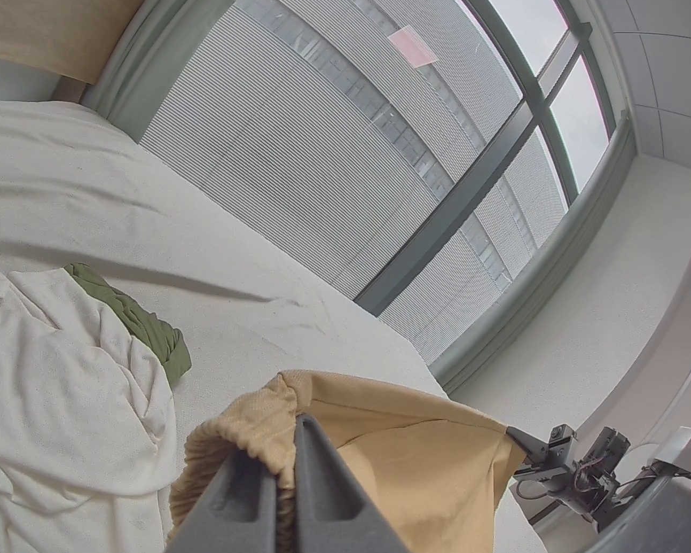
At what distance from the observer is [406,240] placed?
1.52m

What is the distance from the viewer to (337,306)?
101.0 cm

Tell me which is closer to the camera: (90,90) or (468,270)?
(90,90)

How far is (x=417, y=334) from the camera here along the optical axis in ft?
5.60

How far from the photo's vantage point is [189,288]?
38.8 cm

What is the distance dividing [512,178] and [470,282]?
659mm

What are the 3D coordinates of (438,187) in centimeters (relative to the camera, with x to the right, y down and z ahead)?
(50.5, -46.6, 144.7)

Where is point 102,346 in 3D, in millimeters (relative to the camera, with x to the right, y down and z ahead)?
(-192, 60, 164)

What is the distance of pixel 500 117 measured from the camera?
55.53 inches

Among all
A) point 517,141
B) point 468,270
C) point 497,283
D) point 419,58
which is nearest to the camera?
point 419,58

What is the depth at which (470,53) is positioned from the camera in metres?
1.18

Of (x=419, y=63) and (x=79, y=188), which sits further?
(x=419, y=63)

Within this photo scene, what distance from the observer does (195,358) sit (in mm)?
293

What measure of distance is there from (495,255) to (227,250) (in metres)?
1.61

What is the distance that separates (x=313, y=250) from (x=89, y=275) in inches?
43.55

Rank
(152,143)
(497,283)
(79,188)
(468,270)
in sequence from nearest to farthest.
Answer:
(79,188) → (152,143) → (468,270) → (497,283)

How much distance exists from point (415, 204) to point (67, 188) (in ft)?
4.68

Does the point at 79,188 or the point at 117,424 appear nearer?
the point at 117,424

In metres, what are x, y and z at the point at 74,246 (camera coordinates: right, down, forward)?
(-0.324, -0.037, 0.231)

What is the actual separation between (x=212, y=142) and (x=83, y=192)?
73.8 centimetres

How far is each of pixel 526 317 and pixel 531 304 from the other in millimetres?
94

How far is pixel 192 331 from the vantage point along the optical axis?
0.32 metres

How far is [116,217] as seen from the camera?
34.9cm
